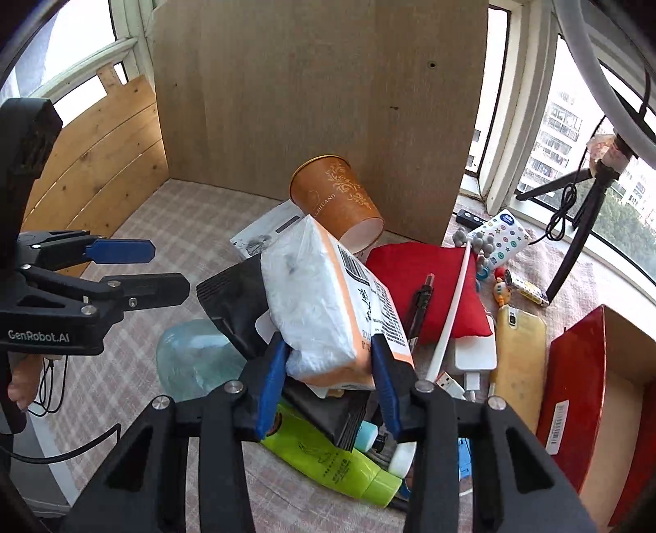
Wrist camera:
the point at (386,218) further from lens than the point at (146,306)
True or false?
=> true
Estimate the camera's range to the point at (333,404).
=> 14.1 centimetres
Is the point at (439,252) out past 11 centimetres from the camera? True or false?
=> true
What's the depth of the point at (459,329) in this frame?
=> 17.6 centimetres
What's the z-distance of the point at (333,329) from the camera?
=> 9.9 centimetres
